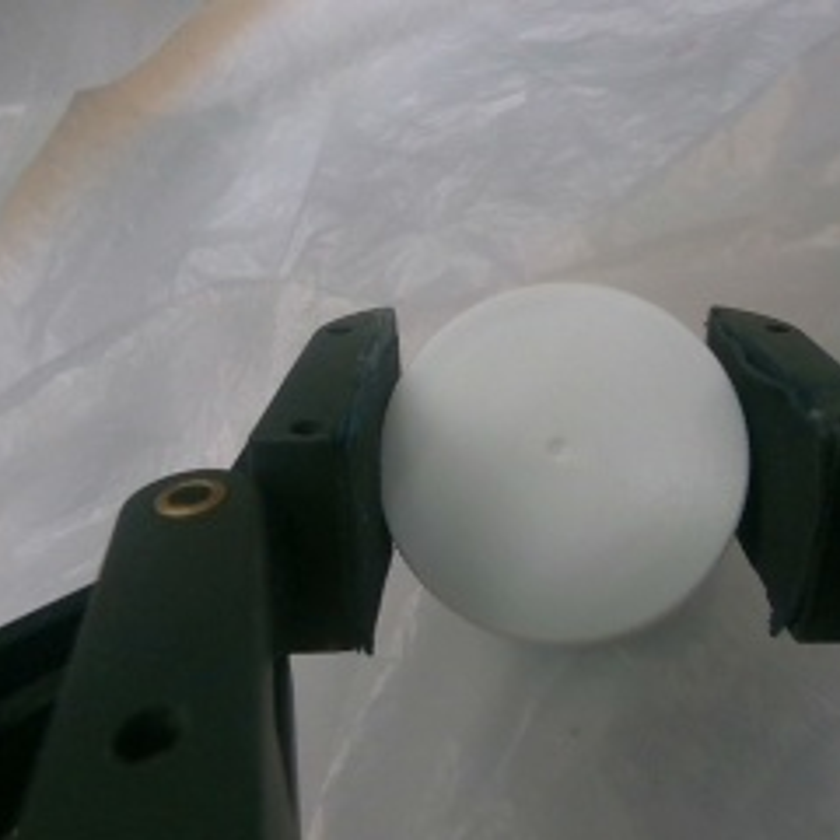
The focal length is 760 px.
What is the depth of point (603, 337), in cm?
9.9
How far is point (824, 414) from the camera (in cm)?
8.1
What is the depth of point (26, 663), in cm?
6.9
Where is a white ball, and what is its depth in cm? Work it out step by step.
Position in the image: (565, 439)
Edge pixels: (565, 285), (565, 642)
Size in pixels = 642 - 285 = 357 px
Actual size ≈ 4.6 cm
Depth = focal length * actual size / size in pixels = 760 * 4.6 / 357 = 9.8 cm
